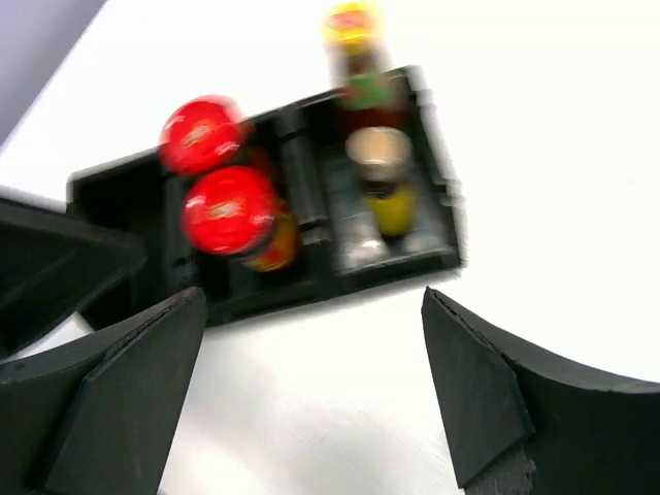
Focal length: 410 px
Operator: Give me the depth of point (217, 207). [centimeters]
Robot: The camera is separated from point (217, 207) by 28.2 cm.
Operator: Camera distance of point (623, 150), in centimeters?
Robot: The estimated depth of point (623, 150) from the camera is 37.3 cm.
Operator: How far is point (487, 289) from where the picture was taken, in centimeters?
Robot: Point (487, 289) sits 37.1 cm from the camera.
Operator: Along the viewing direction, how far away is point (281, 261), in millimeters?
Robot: In camera coordinates, point (281, 261) has a depth of 349 mm.
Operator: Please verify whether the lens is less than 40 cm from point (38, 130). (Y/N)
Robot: N
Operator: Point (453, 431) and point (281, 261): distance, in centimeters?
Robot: The distance separating point (453, 431) and point (281, 261) is roughly 25.2 cm.
